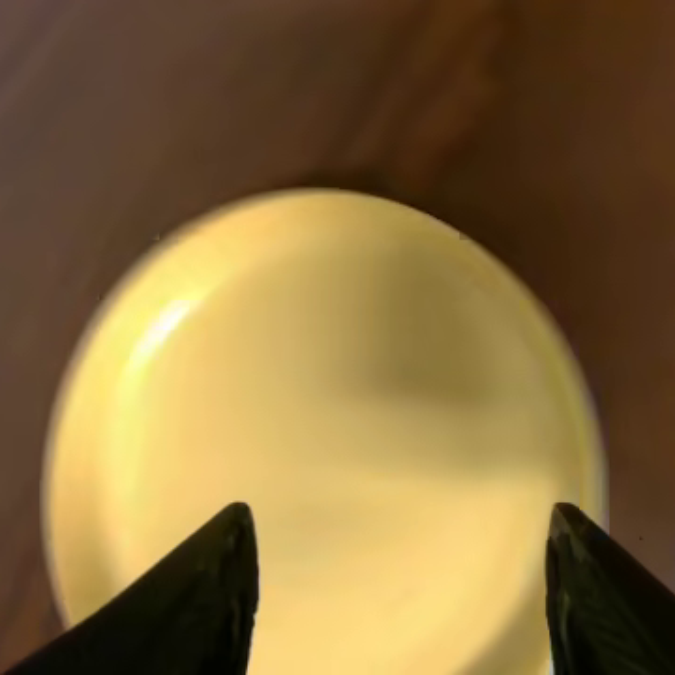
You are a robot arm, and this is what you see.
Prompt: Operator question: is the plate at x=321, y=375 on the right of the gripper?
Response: No

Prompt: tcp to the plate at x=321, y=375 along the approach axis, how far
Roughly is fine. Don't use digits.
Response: Eleven centimetres

